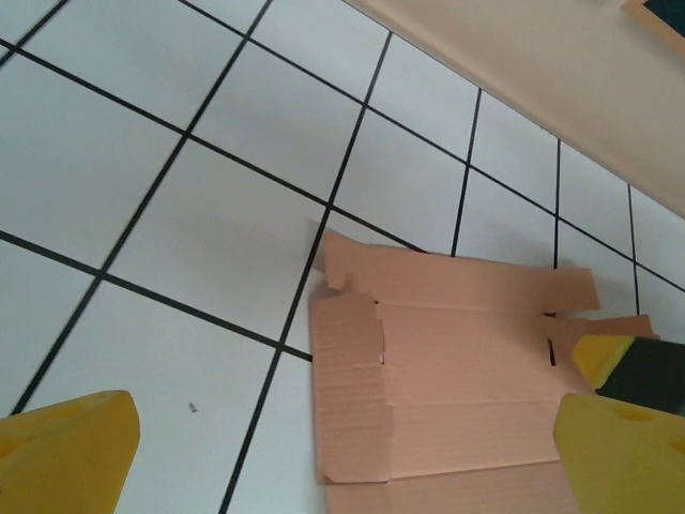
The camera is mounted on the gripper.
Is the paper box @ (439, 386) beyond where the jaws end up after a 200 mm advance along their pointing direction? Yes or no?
No.
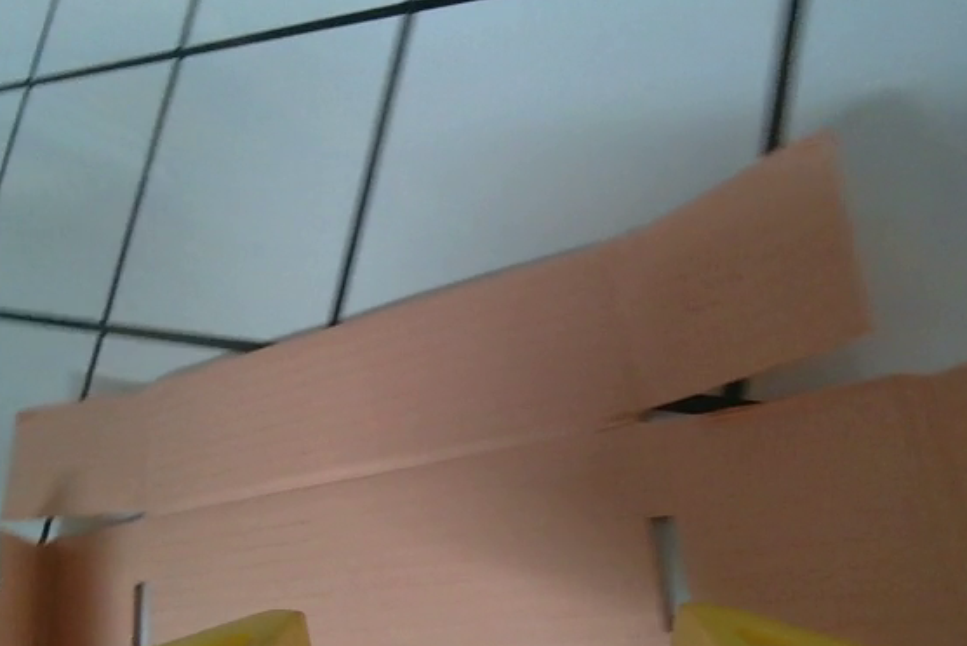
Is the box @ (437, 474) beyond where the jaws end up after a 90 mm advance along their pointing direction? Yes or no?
No.
